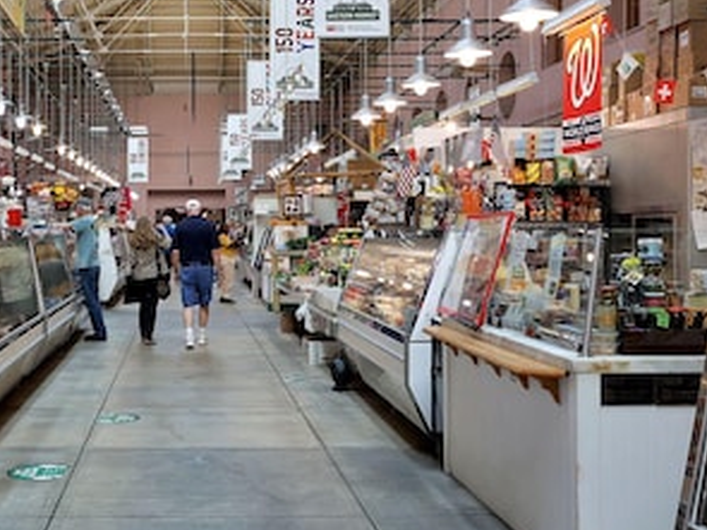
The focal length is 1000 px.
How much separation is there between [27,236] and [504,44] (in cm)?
1448

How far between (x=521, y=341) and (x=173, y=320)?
1156 cm

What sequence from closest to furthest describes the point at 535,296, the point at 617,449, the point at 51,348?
the point at 617,449, the point at 535,296, the point at 51,348

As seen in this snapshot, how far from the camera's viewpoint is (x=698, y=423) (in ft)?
9.14

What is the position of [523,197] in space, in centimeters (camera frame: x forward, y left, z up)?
(679, -109, 44)

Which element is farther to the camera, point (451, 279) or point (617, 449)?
point (451, 279)

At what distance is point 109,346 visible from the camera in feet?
39.3

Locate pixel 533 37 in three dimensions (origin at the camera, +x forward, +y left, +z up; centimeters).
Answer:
(1952, -330, 428)

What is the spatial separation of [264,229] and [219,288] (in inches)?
65.0

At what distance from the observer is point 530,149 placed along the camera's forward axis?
8.00m

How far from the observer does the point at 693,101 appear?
251 inches

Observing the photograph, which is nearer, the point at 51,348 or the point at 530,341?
the point at 530,341

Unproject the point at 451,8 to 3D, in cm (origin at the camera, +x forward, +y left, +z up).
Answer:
(2521, -234, 631)

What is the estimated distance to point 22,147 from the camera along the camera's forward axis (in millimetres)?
26121

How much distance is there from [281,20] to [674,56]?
8.82 m

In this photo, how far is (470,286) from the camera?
238 inches

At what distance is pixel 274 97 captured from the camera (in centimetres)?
1822

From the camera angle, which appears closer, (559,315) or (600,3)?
(559,315)

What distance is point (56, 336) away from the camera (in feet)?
32.3

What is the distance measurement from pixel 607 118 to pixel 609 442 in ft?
12.8

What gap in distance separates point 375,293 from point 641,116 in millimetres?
2482

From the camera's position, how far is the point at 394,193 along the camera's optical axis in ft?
33.1

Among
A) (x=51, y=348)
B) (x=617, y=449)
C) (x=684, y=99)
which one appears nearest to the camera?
(x=617, y=449)
